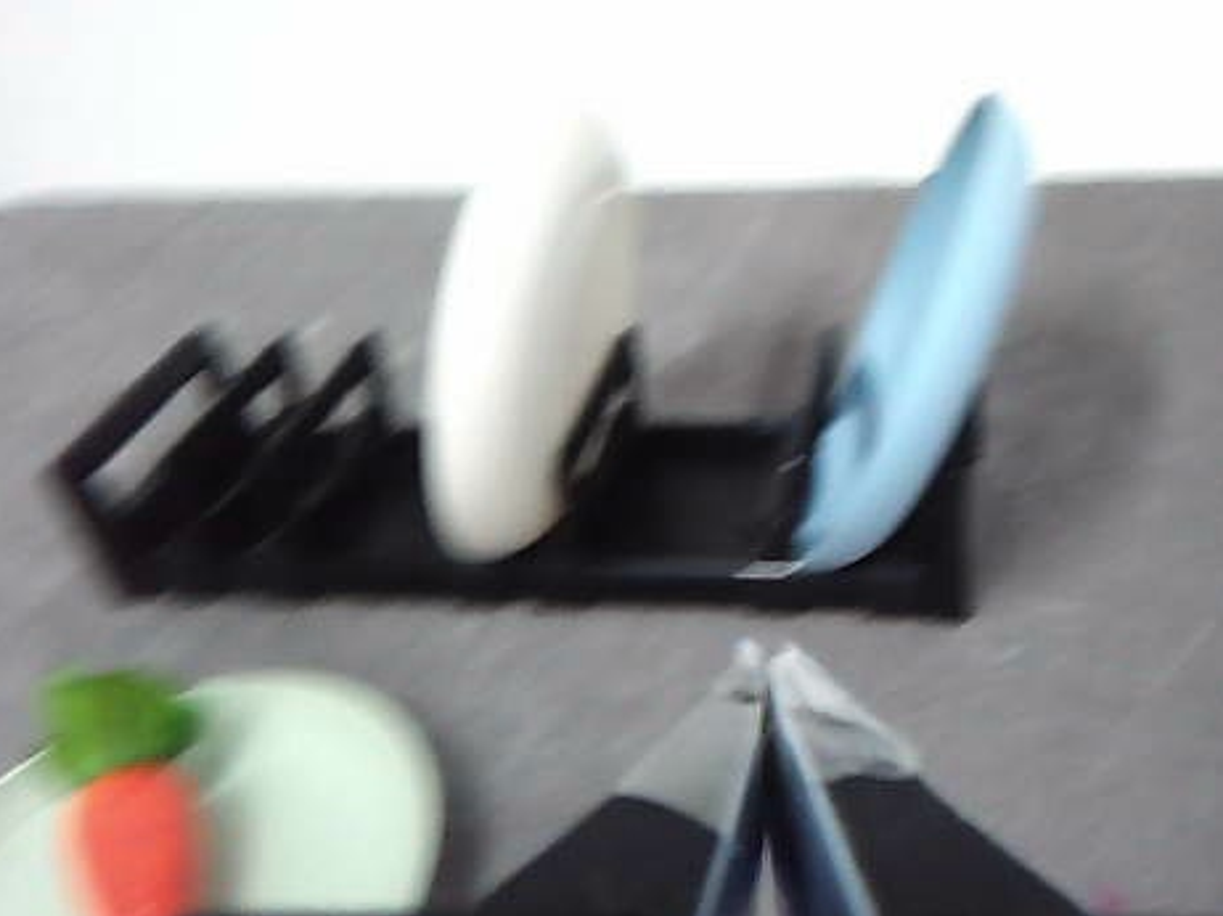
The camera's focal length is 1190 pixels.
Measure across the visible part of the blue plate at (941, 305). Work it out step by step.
Actual size: about 18.3 cm
Opposite edges: (834, 569), (1014, 119)
Size in the image = sqrt((1014 - 834)^2 + (569 - 119)^2) = 485 px
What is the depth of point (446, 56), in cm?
84.9
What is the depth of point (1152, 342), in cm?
62.9
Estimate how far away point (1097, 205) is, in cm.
75.6
